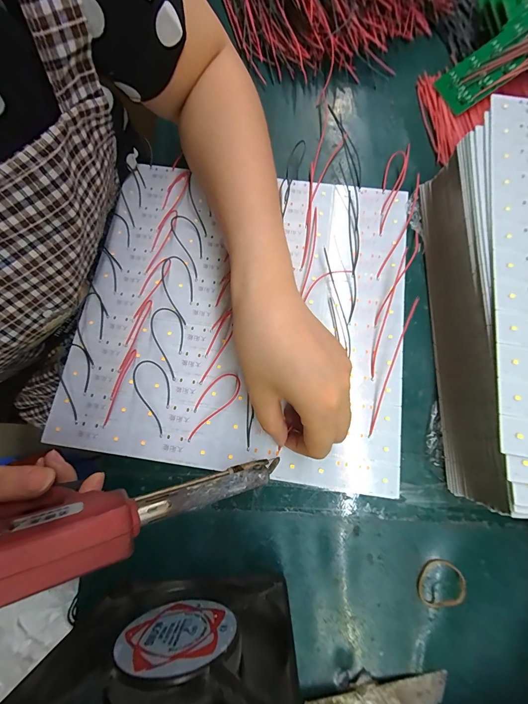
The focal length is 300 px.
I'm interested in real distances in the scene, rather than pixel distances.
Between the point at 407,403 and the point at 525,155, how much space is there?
0.691 ft

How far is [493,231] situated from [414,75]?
0.240 m

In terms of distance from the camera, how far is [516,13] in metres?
0.297

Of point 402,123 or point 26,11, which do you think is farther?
point 402,123

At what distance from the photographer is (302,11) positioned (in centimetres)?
31.7

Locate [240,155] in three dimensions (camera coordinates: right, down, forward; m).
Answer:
(-0.017, -0.144, 0.222)

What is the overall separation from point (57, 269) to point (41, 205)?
0.140ft

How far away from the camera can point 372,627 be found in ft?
0.685

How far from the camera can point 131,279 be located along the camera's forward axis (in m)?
0.278

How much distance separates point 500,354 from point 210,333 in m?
0.210

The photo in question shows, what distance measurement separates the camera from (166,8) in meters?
0.181

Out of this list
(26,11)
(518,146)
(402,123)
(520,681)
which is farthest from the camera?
(402,123)

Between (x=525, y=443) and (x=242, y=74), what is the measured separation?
32.7cm

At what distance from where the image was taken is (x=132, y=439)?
0.242m

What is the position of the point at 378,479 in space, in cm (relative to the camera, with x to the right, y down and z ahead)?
(8.6, 9.6, 22.9)

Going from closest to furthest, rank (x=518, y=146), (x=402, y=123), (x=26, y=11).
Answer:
(x=26, y=11), (x=518, y=146), (x=402, y=123)

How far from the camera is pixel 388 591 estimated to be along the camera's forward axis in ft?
0.703

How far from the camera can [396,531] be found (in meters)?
0.223

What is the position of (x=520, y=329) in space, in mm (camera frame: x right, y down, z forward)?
(169, -15, 200)

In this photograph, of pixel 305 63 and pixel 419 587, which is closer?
pixel 419 587

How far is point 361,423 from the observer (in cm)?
24.2

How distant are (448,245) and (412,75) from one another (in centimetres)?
21.8

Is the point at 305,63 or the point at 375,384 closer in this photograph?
the point at 375,384
